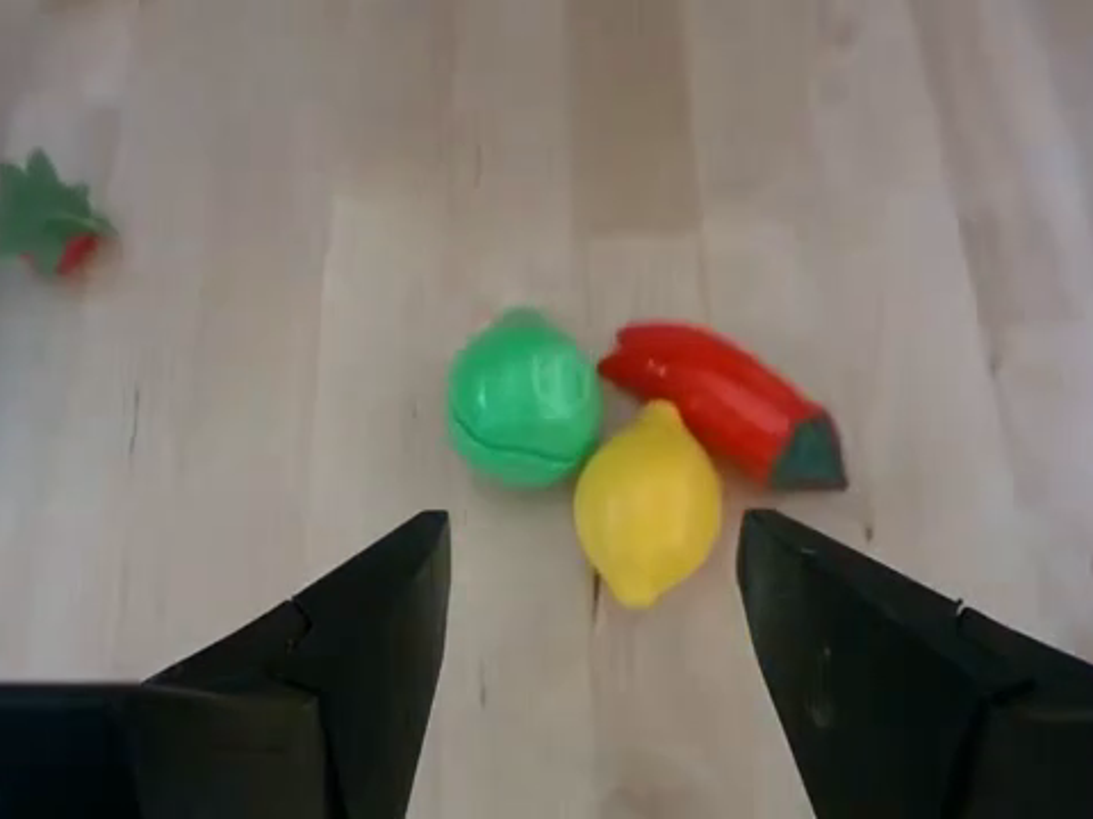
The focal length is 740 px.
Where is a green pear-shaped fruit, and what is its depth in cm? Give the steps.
Location: (524, 403)
Edges: (466, 346), (582, 462)
Apparent size = sqrt((582 - 466)**2 + (462 - 346)**2) = 164 px
Actual size ~ 4.8 cm
Distance = focal length * actual size / apparent size = 740 * 4.8 / 164 = 21.7 cm
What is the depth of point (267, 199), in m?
0.286
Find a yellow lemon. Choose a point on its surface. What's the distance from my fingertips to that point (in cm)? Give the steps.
Where the fingertips would meet: pixel (578, 546), depth ~ 11.0 cm
Yellow lemon: pixel (645, 501), depth ~ 19.9 cm
Forward = object depth - fingertip depth = 19.9 - 11.0 = 8.9 cm
Right of the fingertips ~ 2.6 cm
Down from the fingertips ~ 0.4 cm
Total distance = sqrt(forward**2 + right**2 + down**2) = sqrt(8.9**2 + 2.6**2 + 0.4**2) = 9.3 cm
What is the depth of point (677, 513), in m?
0.199
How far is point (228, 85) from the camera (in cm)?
30.4
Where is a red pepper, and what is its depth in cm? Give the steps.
Location: (720, 403)
Edges: (624, 327), (842, 488)
Apparent size = sqrt((842 - 624)**2 + (488 - 327)**2) = 271 px
Actual size ~ 8.6 cm
Distance = focal length * actual size / apparent size = 740 * 8.6 / 271 = 23.5 cm
